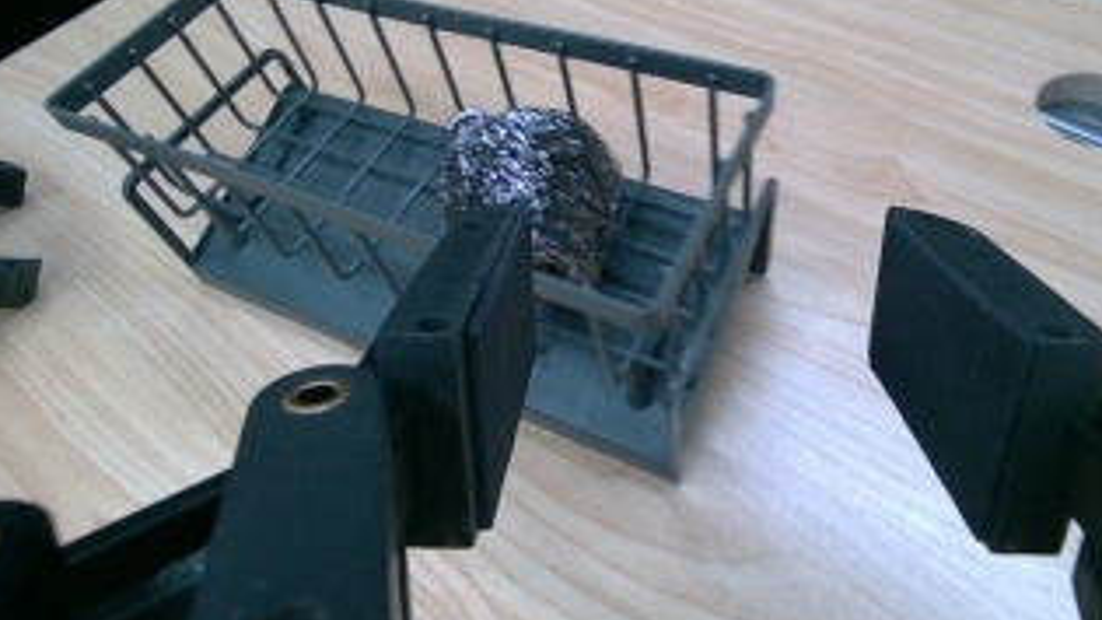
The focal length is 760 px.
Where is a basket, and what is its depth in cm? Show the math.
Pixel: (229, 99)
Edges: (343, 336), (480, 14)
Apparent span = sqrt((480 - 343)^2 + (336 - 14)^2) = 350 px
Physical span: about 13.4 cm
Distance from the camera = focal length * physical span / apparent span = 760 * 13.4 / 350 = 29.1 cm
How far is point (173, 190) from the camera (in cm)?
37.4
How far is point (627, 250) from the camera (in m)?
0.27
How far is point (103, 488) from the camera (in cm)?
27.7
